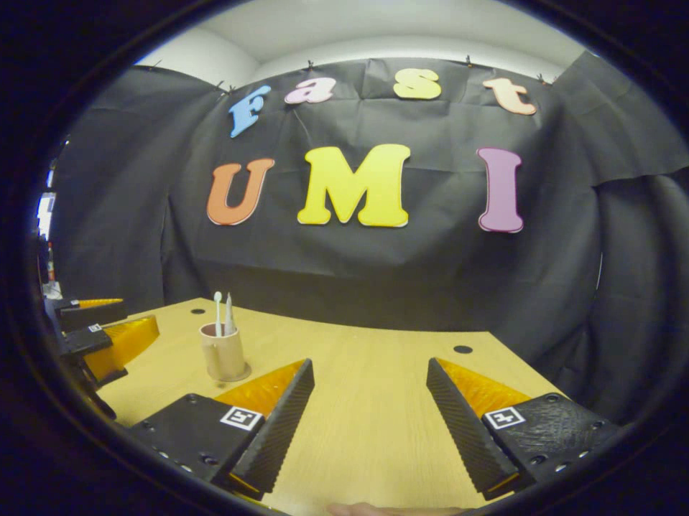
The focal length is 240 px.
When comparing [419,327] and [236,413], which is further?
[419,327]

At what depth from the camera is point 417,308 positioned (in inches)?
22.21

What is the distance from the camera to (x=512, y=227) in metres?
0.476

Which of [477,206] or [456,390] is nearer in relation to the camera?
[456,390]

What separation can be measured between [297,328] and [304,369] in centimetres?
47.9

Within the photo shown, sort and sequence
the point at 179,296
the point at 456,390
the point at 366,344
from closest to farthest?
the point at 456,390
the point at 366,344
the point at 179,296

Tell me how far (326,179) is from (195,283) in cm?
61.0

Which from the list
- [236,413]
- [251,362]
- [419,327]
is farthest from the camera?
[419,327]

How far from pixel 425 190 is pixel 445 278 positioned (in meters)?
0.263

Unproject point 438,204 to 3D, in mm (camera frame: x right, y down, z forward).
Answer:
(235, -158, 534)

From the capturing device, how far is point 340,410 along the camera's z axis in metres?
0.254

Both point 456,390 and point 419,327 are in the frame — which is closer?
point 456,390

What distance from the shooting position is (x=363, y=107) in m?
0.602

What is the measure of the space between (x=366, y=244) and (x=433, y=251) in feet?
0.566

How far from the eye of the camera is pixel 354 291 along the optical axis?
0.599m

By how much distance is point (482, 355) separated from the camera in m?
0.398

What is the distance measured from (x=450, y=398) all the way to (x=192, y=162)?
1.014 m

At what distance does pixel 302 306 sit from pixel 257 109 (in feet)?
2.866

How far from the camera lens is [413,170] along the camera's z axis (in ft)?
1.790

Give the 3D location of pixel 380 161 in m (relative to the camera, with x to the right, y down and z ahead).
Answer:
(0.091, -0.300, 0.575)

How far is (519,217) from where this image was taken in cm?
46.9

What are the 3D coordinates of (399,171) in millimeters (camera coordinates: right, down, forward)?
(141, -264, 560)

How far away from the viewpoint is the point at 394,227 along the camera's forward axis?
0.568 m
